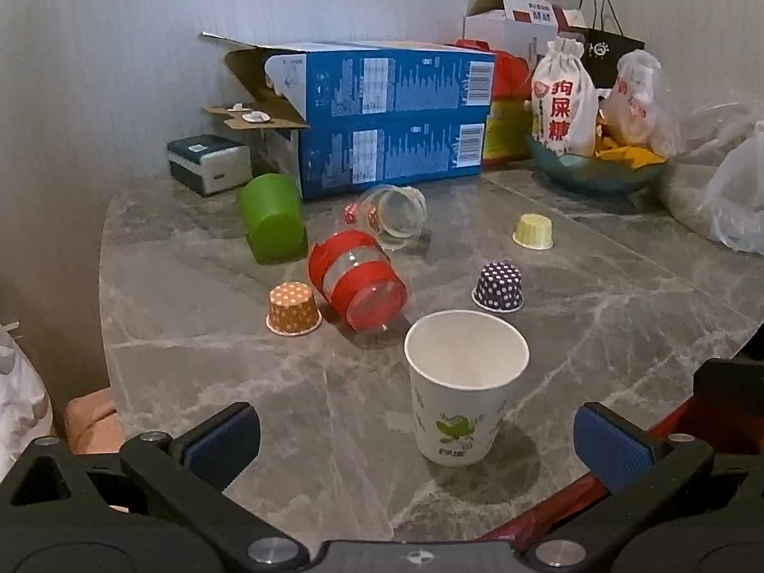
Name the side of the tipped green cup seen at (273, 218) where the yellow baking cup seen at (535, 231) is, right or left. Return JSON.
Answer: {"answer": "right"}
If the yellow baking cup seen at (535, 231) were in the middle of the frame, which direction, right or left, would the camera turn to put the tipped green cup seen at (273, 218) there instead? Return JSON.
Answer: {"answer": "left"}
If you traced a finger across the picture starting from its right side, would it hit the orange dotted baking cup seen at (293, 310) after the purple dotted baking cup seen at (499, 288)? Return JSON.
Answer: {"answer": "yes"}
